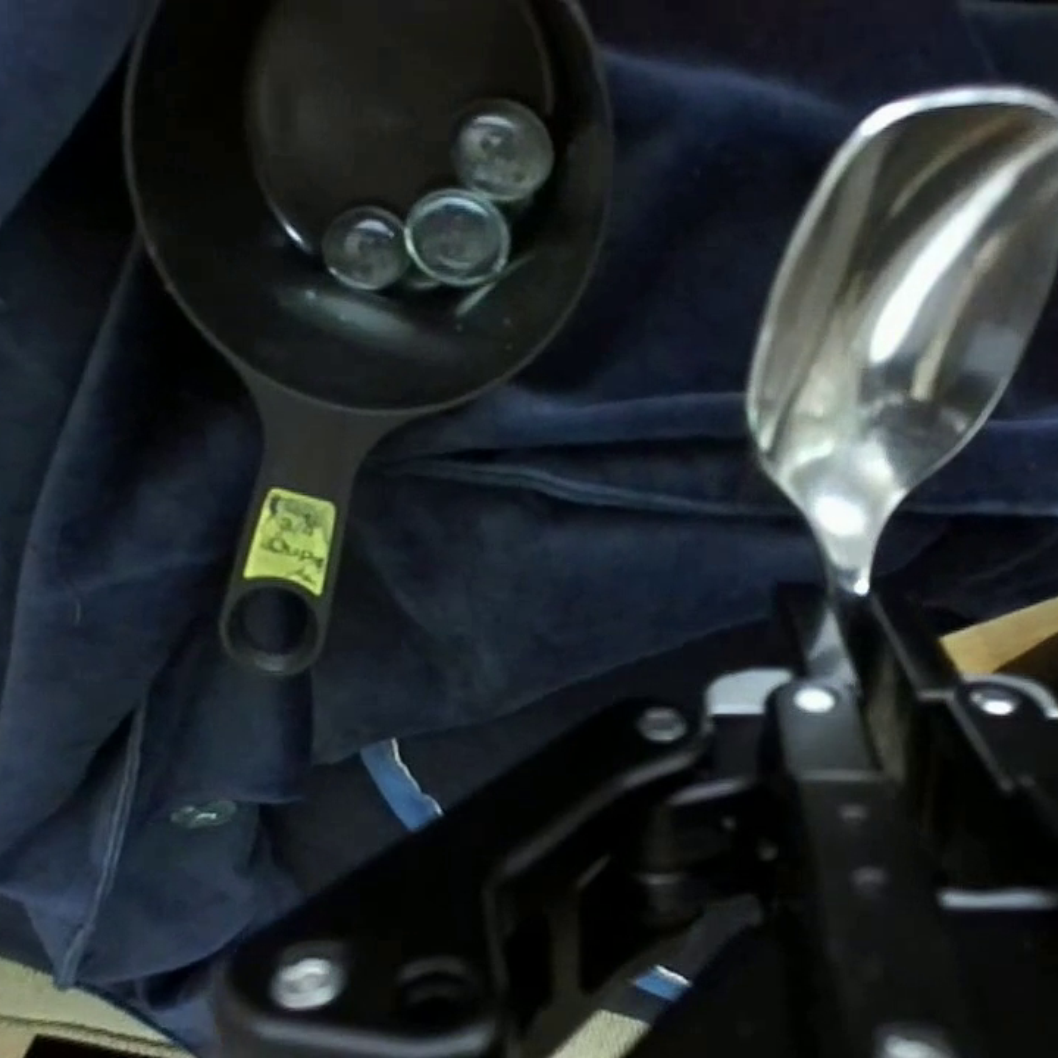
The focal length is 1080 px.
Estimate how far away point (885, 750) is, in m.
0.138
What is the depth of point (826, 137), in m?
0.204
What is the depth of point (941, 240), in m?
0.139
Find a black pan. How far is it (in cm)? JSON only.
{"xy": [300, 97], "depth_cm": 20.4}
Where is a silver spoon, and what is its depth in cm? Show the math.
Position in the image: (913, 281)
Edge pixels: (800, 509), (1011, 87)
Apparent size = √((1011 - 800)² + (509 - 87)²) = 472 px
True size ≈ 5.9 cm
Distance = focal length · true size / apparent size = 1080 · 5.9 / 472 = 13.5 cm
